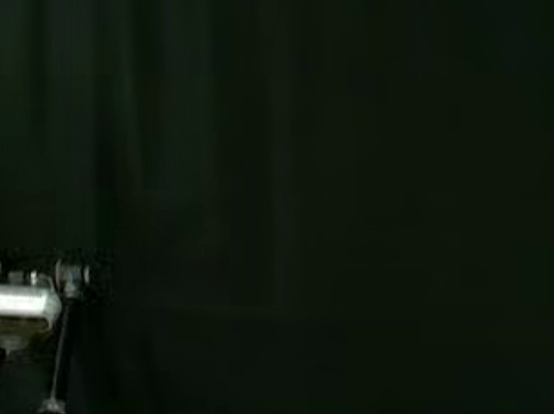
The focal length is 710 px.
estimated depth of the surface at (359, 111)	75 cm.
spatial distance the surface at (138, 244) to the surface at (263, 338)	17 cm.
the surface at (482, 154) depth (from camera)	74 cm.
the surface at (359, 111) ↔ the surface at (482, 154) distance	13 cm.
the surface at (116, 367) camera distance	75 cm.
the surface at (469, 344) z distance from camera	74 cm.
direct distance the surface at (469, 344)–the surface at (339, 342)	13 cm.
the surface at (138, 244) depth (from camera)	75 cm.
